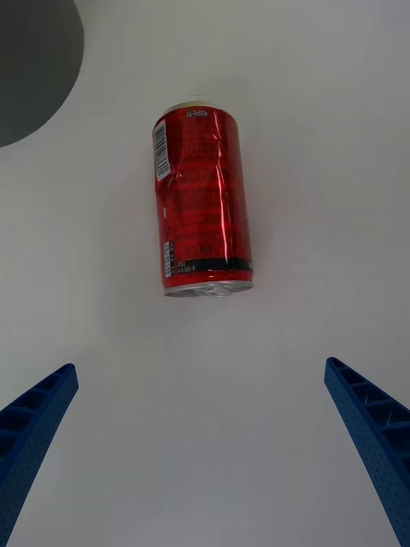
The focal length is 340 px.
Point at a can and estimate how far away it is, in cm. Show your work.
Location: (202, 205)
Edge pixels: (194, 101), (209, 295)
Span in pixels = sqrt((209 - 194)^2 + (295 - 101)^2) = 195 px
Real span: about 11.1 cm
Distance from the camera = focal length * real span / span in pixels = 340 * 11.1 / 195 = 19.4 cm
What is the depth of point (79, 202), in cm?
24.7
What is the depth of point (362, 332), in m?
0.198
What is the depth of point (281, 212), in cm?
21.7
